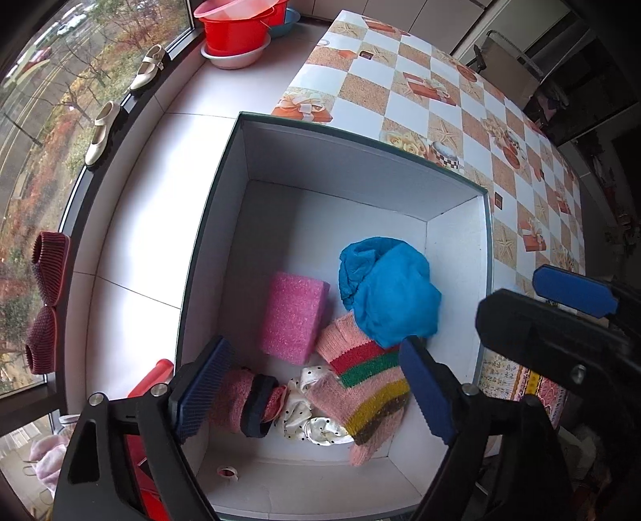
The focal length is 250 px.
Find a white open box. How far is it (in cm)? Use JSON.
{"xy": [457, 244], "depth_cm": 19.7}
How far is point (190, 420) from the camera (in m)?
0.065
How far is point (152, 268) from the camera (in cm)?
70.1
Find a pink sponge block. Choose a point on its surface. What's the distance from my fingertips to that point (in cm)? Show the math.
Where the fingertips would meet: pixel (313, 337), depth ≈ 13.1 cm
Pink sponge block: pixel (294, 316), depth ≈ 19.4 cm
Ahead = object depth - fingertip depth = 19.4 - 13.1 = 6.3 cm
Right of the fingertips ≈ -1.6 cm
Down from the fingertips ≈ 0.0 cm
Straight-line distance = √(ahead² + right² + down²) = √(6.3² + (-1.6)² + 0.0²) = 6.5 cm
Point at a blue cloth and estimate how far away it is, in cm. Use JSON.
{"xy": [390, 290], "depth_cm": 17.3}
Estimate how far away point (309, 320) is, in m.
0.196
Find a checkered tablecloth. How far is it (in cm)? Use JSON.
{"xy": [440, 100], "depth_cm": 28.3}
